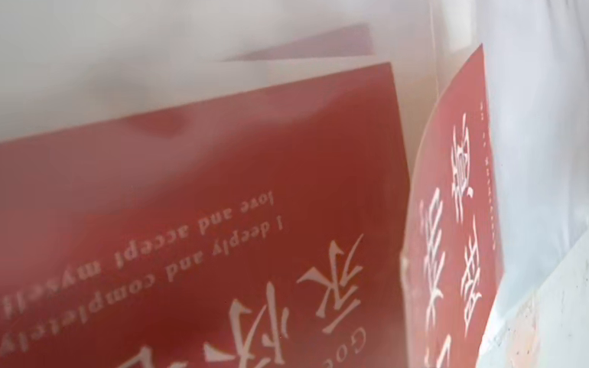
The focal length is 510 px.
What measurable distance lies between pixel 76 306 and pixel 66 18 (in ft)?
0.149

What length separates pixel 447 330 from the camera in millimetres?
155

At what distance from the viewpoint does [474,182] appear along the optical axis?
17.3 centimetres

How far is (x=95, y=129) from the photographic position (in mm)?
99

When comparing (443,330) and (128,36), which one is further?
(443,330)

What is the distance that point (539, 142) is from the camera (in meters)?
0.234

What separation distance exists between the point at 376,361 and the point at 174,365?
0.201 feet

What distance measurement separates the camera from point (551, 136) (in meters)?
0.246

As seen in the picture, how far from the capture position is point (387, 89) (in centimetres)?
14.4

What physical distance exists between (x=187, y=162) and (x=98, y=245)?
20 millimetres

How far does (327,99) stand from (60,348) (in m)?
0.070

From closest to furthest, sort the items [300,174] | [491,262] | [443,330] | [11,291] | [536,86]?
[11,291], [300,174], [443,330], [491,262], [536,86]

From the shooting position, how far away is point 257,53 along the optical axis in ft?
0.393

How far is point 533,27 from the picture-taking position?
218mm

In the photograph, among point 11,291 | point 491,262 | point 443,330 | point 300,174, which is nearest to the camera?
point 11,291

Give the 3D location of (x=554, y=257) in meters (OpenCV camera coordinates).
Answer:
(0.134, 0.037, 0.250)

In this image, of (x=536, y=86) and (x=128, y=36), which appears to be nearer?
(x=128, y=36)

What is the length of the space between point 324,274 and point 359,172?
2.6 cm

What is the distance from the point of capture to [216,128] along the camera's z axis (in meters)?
0.112

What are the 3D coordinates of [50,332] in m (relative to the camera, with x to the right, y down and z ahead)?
(-0.036, 0.021, 0.097)

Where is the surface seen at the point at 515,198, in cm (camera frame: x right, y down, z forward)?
(9.8, 0.7, 21.6)

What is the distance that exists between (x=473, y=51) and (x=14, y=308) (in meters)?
0.151

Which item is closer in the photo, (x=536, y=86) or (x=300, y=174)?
(x=300, y=174)
